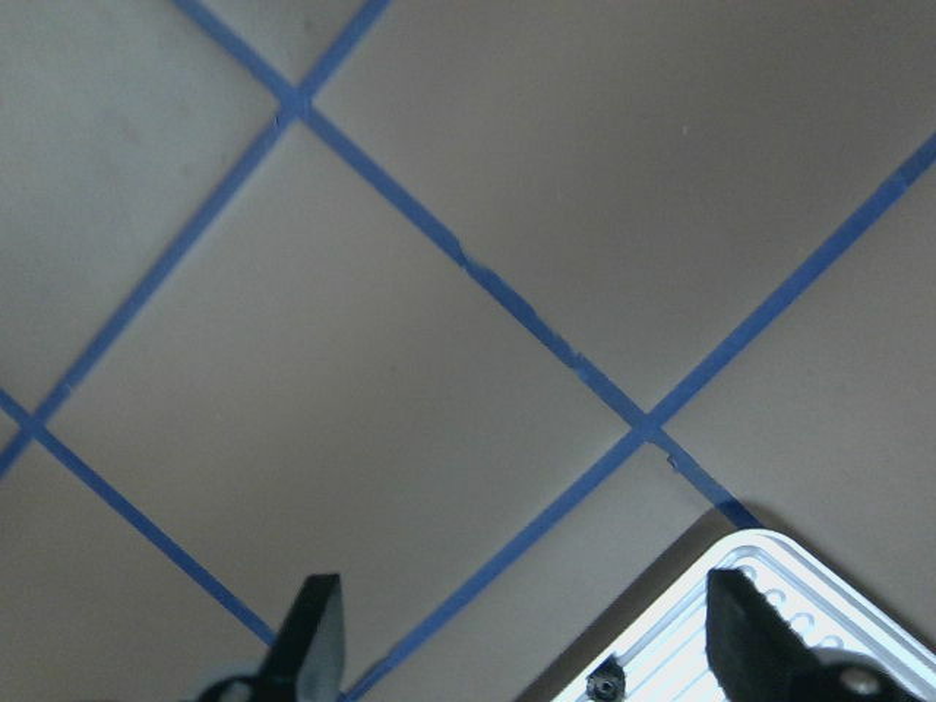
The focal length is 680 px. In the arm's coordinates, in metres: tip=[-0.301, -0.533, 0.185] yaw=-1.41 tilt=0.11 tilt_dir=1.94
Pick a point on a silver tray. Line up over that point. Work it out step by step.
Silver tray: pixel (821, 587)
Where the gripper would land: (534, 412)
Error right in the image ≈ 0.144 m
Error up in the image ≈ -0.091 m
Image right, in the arm's axes = (cos(yaw), sin(yaw)) = (cos(-1.41), sin(-1.41)) = (0.160, -0.987)
Image up, in the arm's axes = (-sin(yaw), cos(yaw)) = (0.987, 0.160)
Move = error right × image right + error up × image up = 0.144 × (0.160, -0.987) + (-0.091) × (0.987, 0.160) = (-0.067, -0.157) m
New position = tip + move = (-0.301, -0.533) + (-0.067, -0.157) = (-0.368, -0.690) m
Distance to move = √((-0.067)² + (-0.157)²) = 0.171 m
Lined up already (within 0.02 m)? 0.171 ≥ 0.02, so no
